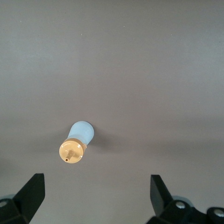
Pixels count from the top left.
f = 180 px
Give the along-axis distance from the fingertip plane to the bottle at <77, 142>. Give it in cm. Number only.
22.8
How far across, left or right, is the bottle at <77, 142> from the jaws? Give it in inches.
left: 2.3
